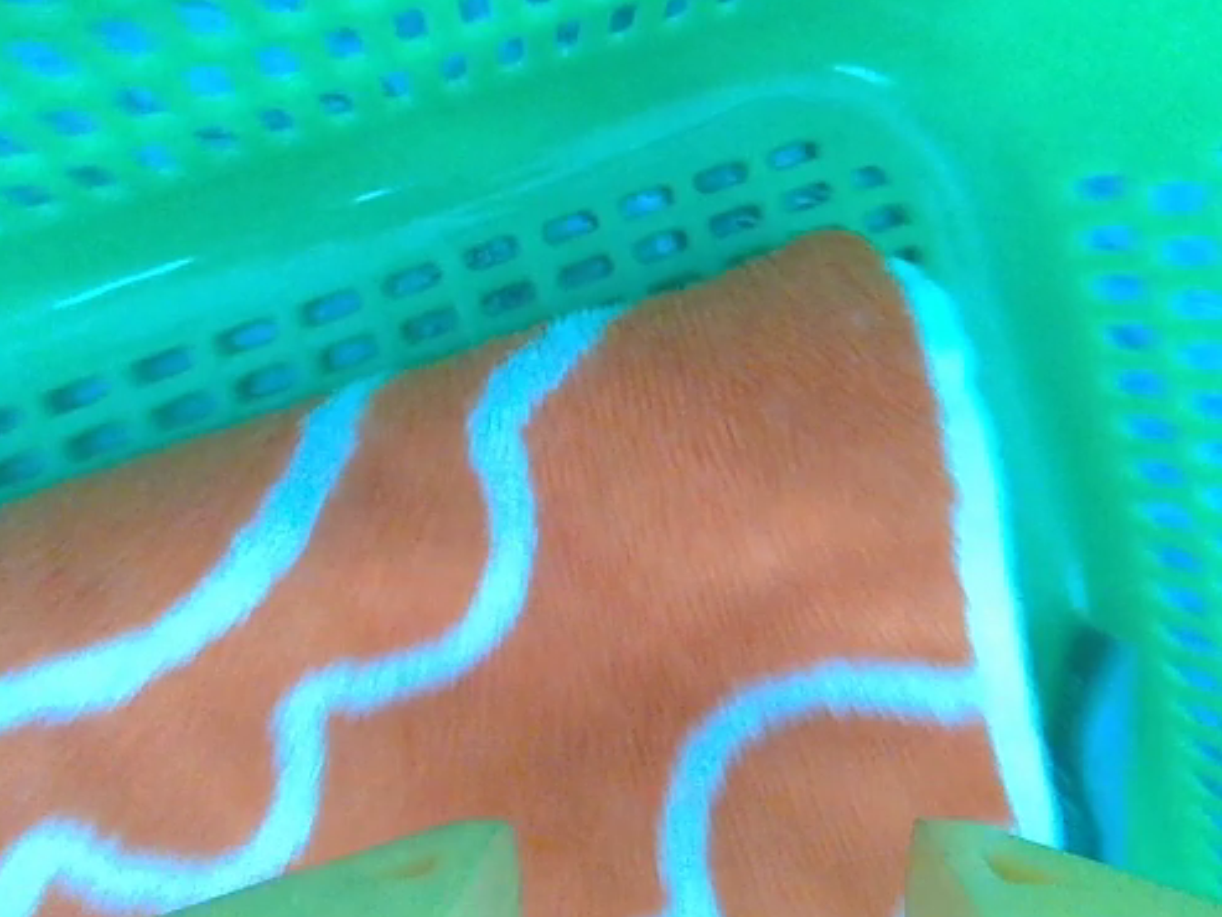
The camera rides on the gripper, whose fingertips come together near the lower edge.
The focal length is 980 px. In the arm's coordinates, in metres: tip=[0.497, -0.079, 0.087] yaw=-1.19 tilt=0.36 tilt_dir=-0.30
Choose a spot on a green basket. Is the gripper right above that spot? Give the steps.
Green basket: at (231, 162)
Where the gripper would land: (647, 731)
Offset right in the image ≈ -0.049 m
Offset up in the image ≈ 0.074 m
Image right, in the arm's axes = (cos(yaw), sin(yaw)) = (cos(-1.19), sin(-1.19)) = (0.372, -0.928)
Image up, in the arm's axes = (-sin(yaw), cos(yaw)) = (0.928, 0.372)
Move = offset right × image right + offset up × image up = -0.049 × (0.372, -0.928) + 0.074 × (0.928, 0.372) = (0.050, 0.073) m
New position = tip + move = (0.497, -0.079) + (0.050, 0.073) = (0.547, -0.006) m
Length of the move = √(0.050² + 0.073²) = 0.088 m
Lined up (within 0.02 m)? 0.088 ≥ 0.02, so no
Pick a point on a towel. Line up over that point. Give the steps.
Towel: at (628, 583)
Where the gripper would land: (647, 731)
Offset right in the image ≈ -0.002 m
Offset up in the image ≈ 0.020 m
Image right, in the arm's axes = (cos(yaw), sin(yaw)) = (cos(-1.19), sin(-1.19)) = (0.372, -0.928)
Image up, in the arm's axes = (-sin(yaw), cos(yaw)) = (0.928, 0.372)
Move = offset right × image right + offset up × image up = -0.002 × (0.372, -0.928) + 0.020 × (0.928, 0.372) = (0.018, 0.009) m
New position = tip + move = (0.497, -0.079) + (0.018, 0.009) = (0.515, -0.070) m
Length of the move = √(0.018² + 0.009²) = 0.02012 m
Lined up before moving (within 0.02 m)? 0.02012 ≥ 0.02, so no
